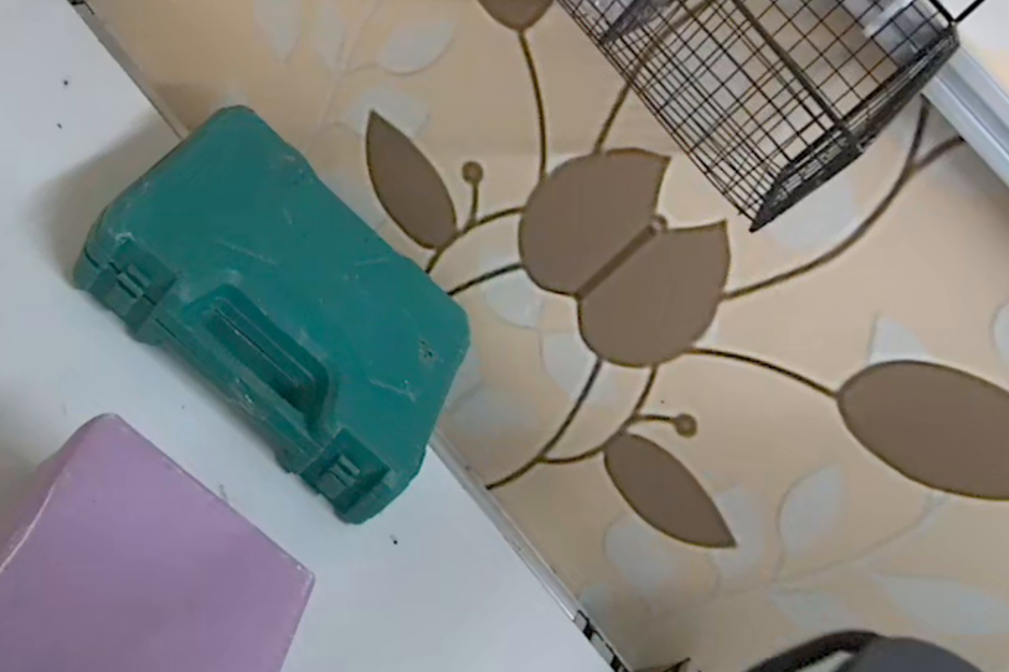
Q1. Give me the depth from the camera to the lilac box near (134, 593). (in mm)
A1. 424

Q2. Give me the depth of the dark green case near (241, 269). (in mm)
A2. 617

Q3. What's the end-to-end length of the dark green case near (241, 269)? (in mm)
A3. 240

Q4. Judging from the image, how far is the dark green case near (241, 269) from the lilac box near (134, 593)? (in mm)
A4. 229

